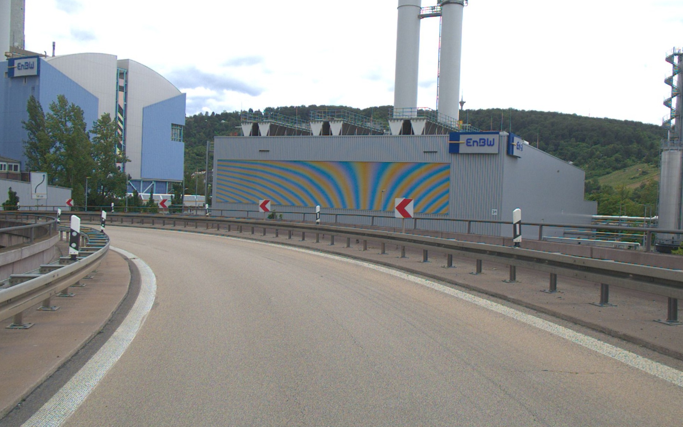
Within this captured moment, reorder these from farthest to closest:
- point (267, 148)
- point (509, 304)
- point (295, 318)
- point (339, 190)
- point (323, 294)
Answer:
point (267, 148)
point (339, 190)
point (323, 294)
point (509, 304)
point (295, 318)

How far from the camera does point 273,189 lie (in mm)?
71204

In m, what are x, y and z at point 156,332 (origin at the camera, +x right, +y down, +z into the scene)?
(-2.33, 1.42, 7.66)

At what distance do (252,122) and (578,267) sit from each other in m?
68.2

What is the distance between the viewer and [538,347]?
20.9ft

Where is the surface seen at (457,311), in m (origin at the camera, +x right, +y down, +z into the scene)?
(1.65, 1.33, 8.61)

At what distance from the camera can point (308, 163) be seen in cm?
6898

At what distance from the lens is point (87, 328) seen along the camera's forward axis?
7.62m

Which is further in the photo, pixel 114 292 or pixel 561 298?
pixel 114 292

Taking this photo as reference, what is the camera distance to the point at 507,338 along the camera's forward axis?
22.6 feet

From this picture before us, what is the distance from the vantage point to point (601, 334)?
6.86m

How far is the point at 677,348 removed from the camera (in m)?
5.97

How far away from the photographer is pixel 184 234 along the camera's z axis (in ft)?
102

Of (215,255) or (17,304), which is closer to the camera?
(17,304)

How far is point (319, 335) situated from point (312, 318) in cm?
115

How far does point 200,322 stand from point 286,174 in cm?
6241

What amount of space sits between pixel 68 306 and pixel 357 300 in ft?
14.3

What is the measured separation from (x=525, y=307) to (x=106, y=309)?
6.21 m

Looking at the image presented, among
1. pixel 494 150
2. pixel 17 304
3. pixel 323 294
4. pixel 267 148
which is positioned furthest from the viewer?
pixel 267 148

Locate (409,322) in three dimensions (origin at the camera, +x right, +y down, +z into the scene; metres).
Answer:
(0.89, 1.35, 7.92)

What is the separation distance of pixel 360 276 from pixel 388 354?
6.61 metres

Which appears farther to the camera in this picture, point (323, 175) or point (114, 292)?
point (323, 175)

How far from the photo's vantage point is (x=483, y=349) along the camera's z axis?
6382 millimetres
